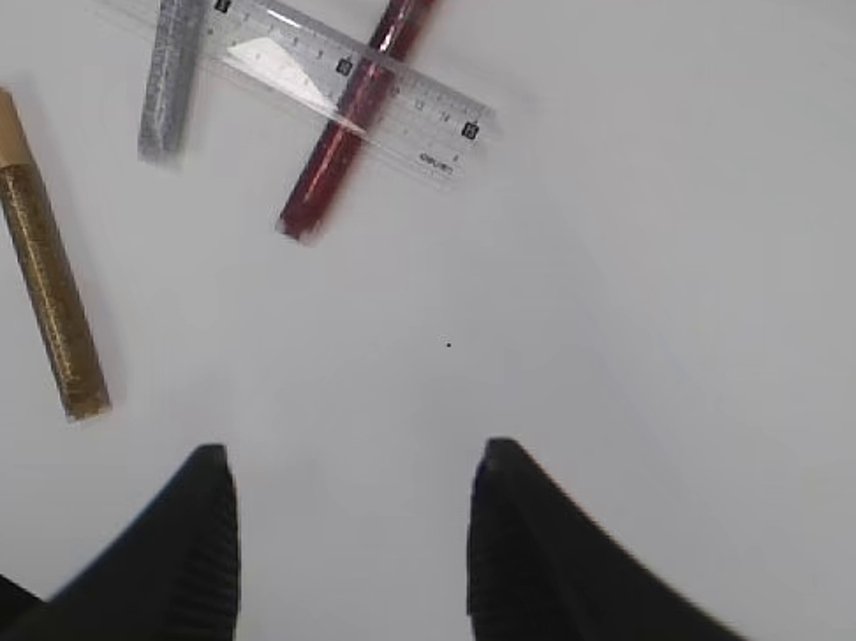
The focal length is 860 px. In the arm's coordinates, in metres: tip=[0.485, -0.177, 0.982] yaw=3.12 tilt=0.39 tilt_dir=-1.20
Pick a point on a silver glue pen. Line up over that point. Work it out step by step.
Silver glue pen: pixel (166, 134)
Where the gripper would land: (420, 318)
Error right in the image ~ -0.092 m
Error up in the image ~ 0.067 m
Image right, in the arm's axes = (cos(yaw), sin(yaw)) = (cos(3.12), sin(3.12)) = (-1.000, 0.022)
Image up, in the arm's axes = (-sin(yaw), cos(yaw)) = (-0.022, -1.000)
Move = error right * image right + error up * image up = -0.092 * (-1.000, 0.022) + 0.067 * (-0.022, -1.000) = (0.091, -0.069) m
New position = tip + move = (0.485, -0.177) + (0.091, -0.069) = (0.576, -0.246) m
Length of the move = sqrt(0.091**2 + (-0.069)**2) = 0.114 m
Lined up to begin with (within 0.02 m)? 0.114 >= 0.02, so no
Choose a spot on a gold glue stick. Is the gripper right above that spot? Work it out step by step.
Gold glue stick: pixel (32, 229)
Where the gripper would land: (420, 318)
Error right in the image ~ -0.144 m
Error up in the image ~ 0.032 m
Image right, in the arm's axes = (cos(yaw), sin(yaw)) = (cos(3.12), sin(3.12)) = (-1.000, 0.022)
Image up, in the arm's axes = (-sin(yaw), cos(yaw)) = (-0.022, -1.000)
Move = error right * image right + error up * image up = -0.144 * (-1.000, 0.022) + 0.032 * (-0.022, -1.000) = (0.143, -0.035) m
New position = tip + move = (0.485, -0.177) + (0.143, -0.035) = (0.628, -0.212) m
Length of the move = sqrt(0.143**2 + (-0.035)**2) = 0.147 m
Lined up (within 0.02 m)? 0.147 >= 0.02, so no
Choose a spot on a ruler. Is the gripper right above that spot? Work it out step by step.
Ruler: pixel (428, 129)
Where the gripper would land: (420, 318)
Error right in the image ~ 0.004 m
Error up in the image ~ 0.067 m
Image right, in the arm's axes = (cos(yaw), sin(yaw)) = (cos(3.12), sin(3.12)) = (-1.000, 0.022)
Image up, in the arm's axes = (-sin(yaw), cos(yaw)) = (-0.022, -1.000)
Move = error right * image right + error up * image up = 0.004 * (-1.000, 0.022) + 0.067 * (-0.022, -1.000) = (-0.005, -0.067) m
New position = tip + move = (0.485, -0.177) + (-0.005, -0.067) = (0.480, -0.244) m
Length of the move = sqrt((-0.005)**2 + (-0.067)**2) = 0.067 m
Lined up (within 0.02 m)? 0.067 >= 0.02, so no
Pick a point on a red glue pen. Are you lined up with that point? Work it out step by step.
Red glue pen: pixel (397, 32)
Where the gripper would land: (420, 318)
Error right in the image ~ -0.008 m
Error up in the image ~ 0.102 m
Image right, in the arm's axes = (cos(yaw), sin(yaw)) = (cos(3.12), sin(3.12)) = (-1.000, 0.022)
Image up, in the arm's axes = (-sin(yaw), cos(yaw)) = (-0.022, -1.000)
Move = error right * image right + error up * image up = -0.008 * (-1.000, 0.022) + 0.102 * (-0.022, -1.000) = (0.006, -0.102) m
New position = tip + move = (0.485, -0.177) + (0.006, -0.102) = (0.491, -0.279) m
Length of the move = sqrt(0.006**2 + (-0.102)**2) = 0.102 m
Lined up (within 0.02 m)? 0.102 >= 0.02, so no
